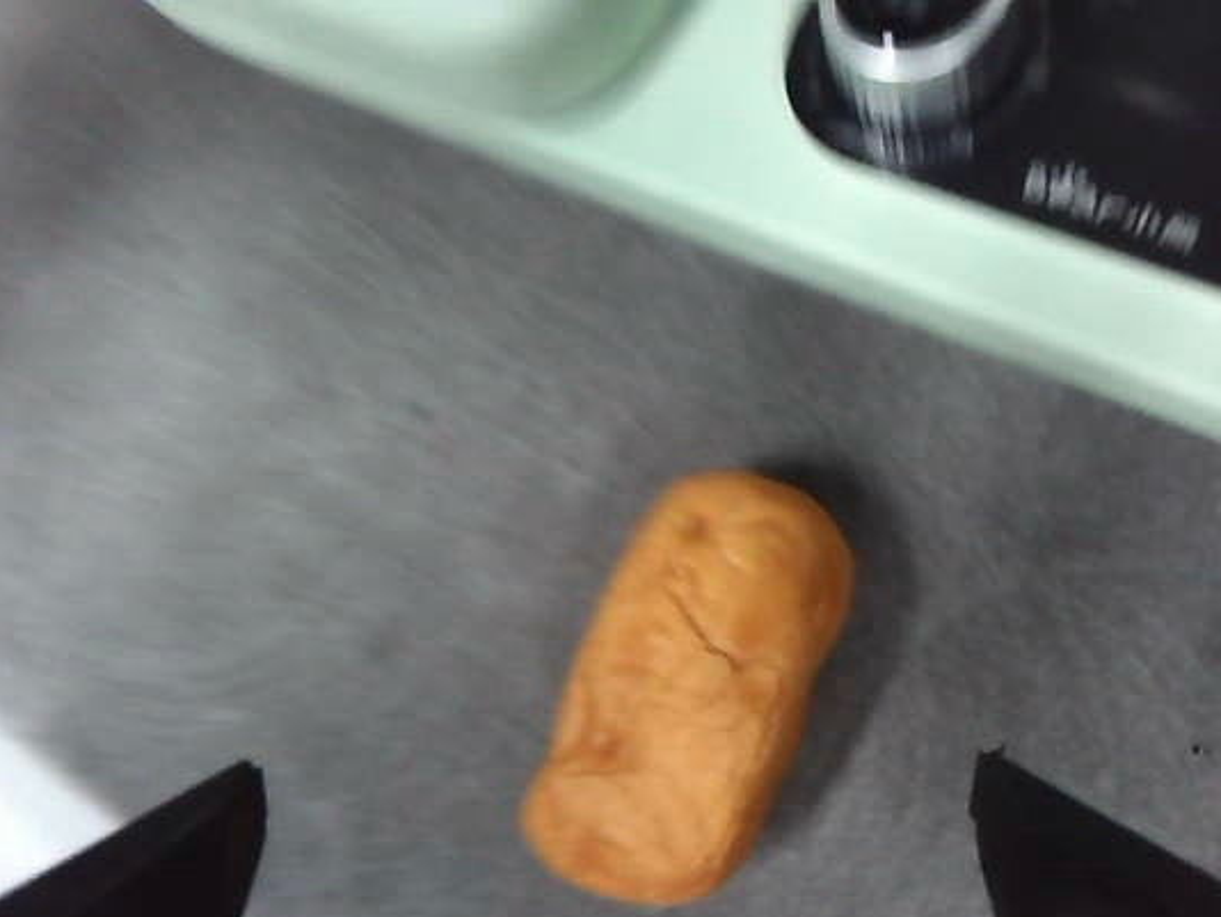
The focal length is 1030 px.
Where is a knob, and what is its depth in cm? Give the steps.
Position in the image: (915, 67)
Edge pixels: (835, 81), (1009, 81)
Span in the image = 1009 - 835 = 174 px
Actual span ≈ 2.9 cm
Depth = focal length × actual span / span in the image = 1030 × 2.9 / 174 = 17.2 cm
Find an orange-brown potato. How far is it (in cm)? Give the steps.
Position in the image: (723, 607)
Edge pixels: (612, 898), (769, 481)
Span in the image = √((769 - 612)² + (898 - 481)²) = 446 px
Actual span ≈ 8.9 cm
Depth = focal length × actual span / span in the image = 1030 × 8.9 / 446 = 20.6 cm
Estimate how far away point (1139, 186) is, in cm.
17.3
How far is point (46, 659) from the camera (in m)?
0.311
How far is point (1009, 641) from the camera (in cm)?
22.3
